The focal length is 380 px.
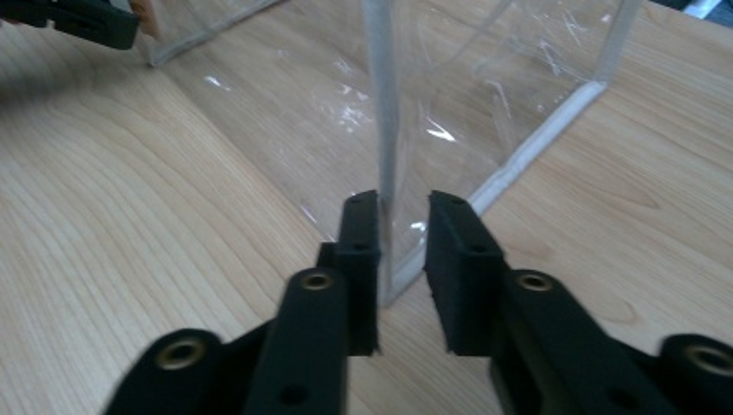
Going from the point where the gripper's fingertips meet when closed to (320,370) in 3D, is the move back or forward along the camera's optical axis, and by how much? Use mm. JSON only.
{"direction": "back", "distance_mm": 60}

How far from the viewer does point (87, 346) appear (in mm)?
163

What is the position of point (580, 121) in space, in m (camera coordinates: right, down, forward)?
(0.129, -0.051, 0.225)

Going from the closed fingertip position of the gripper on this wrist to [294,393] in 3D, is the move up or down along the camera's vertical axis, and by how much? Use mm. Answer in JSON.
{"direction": "down", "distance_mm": 19}

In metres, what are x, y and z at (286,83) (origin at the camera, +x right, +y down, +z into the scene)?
(-0.054, -0.084, 0.255)

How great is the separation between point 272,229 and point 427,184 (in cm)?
8.5

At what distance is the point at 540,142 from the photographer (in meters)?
0.216

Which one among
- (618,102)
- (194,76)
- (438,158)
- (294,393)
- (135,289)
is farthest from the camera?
(194,76)

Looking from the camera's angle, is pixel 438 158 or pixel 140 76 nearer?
pixel 438 158

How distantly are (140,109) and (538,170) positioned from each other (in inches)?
9.89

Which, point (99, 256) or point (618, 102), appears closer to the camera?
point (99, 256)

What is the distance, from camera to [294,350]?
5.6 centimetres

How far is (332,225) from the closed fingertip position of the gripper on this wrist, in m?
0.083

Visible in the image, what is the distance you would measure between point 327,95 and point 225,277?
0.133 metres

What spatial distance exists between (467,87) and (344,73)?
0.083 m

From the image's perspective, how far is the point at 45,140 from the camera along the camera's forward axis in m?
0.234

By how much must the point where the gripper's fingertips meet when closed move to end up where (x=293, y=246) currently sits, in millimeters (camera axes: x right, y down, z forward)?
(-45, 13, 74)

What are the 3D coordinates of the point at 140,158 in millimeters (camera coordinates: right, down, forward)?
(-134, -29, 223)

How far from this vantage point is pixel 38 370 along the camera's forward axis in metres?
0.158

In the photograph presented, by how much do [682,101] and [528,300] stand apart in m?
0.248

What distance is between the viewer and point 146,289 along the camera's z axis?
176 millimetres

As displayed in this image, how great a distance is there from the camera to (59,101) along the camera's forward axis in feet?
0.839

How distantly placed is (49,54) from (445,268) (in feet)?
1.163

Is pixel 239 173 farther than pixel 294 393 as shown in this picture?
Yes

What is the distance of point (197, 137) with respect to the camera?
23.1 cm

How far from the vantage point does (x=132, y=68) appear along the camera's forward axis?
0.896 feet

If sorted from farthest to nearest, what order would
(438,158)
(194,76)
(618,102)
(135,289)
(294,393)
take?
(194,76), (618,102), (438,158), (135,289), (294,393)
